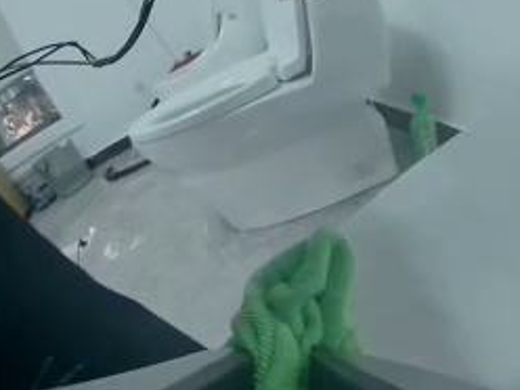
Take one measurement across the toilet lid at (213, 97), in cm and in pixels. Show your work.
Real size: about 43.7 cm
Edge pixels: (133, 138), (274, 67)
Size in pixels = sqrt((274 - 133)^2 + (138 - 67)^2) = 158 px
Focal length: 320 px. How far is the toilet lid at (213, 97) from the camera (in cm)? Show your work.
Depth = focal length * real size / size in pixels = 320 * 43.7 / 158 = 88.5 cm
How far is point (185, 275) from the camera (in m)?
1.01
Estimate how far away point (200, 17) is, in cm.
216.7
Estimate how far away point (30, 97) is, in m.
2.19
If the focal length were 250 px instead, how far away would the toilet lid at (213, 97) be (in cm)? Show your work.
Depth = focal length * real size / size in pixels = 250 * 43.7 / 158 = 69.1 cm
